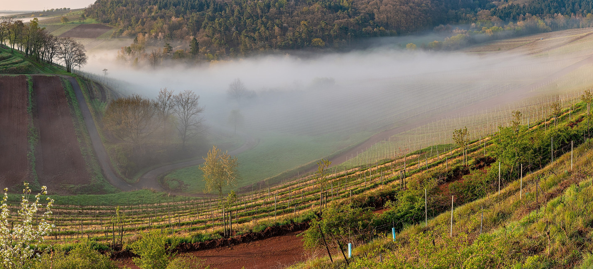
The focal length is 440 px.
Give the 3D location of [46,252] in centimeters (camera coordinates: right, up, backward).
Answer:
(-1078, -506, -1875)

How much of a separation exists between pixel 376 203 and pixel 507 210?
13.6 m

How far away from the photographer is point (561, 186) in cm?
1967

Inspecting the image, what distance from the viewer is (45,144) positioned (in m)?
59.3

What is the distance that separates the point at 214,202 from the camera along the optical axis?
4575cm

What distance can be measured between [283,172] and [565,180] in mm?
38615

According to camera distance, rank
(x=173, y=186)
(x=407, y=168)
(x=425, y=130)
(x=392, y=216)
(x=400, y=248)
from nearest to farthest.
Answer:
(x=400, y=248) < (x=392, y=216) < (x=407, y=168) < (x=173, y=186) < (x=425, y=130)

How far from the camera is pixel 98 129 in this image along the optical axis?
6622cm

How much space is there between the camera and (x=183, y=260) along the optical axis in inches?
710

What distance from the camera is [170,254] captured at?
26595mm

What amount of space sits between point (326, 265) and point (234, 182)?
2918cm

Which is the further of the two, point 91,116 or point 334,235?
point 91,116

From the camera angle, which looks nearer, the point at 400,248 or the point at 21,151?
the point at 400,248

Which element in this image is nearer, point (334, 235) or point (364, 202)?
point (334, 235)

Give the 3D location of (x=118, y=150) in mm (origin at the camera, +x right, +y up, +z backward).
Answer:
(-24667, -2165, -60313)

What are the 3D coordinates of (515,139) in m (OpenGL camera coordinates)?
(14.03, -0.30, -28.86)

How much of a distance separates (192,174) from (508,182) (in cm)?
4053

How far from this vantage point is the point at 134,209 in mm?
43101

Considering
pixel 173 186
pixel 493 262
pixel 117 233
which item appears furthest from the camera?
pixel 173 186

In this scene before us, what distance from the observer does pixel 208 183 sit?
4239 cm

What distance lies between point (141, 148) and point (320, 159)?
25.5 meters

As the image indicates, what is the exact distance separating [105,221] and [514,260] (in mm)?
34007

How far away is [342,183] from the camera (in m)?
41.3
